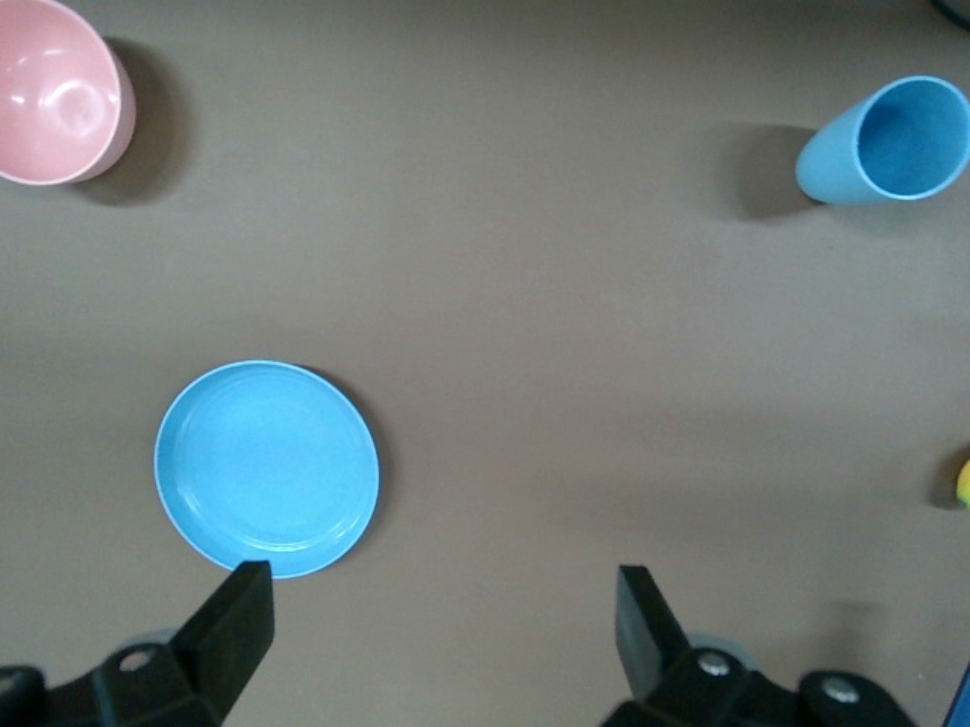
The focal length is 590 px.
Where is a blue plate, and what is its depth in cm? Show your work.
Location: (267, 473)
Edges: (157, 446), (378, 489)
Span in the image = sqrt((378 - 157)**2 + (489 - 446)**2) = 225 px
Physical span ~ 19.9 cm
Distance from the camera = focal length * physical span / span in the image = 590 * 19.9 / 225 = 52.2 cm
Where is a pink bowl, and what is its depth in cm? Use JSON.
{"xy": [65, 87], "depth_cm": 47.4}
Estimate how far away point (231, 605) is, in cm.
12.6
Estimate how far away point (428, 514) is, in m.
0.533
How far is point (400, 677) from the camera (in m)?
0.559
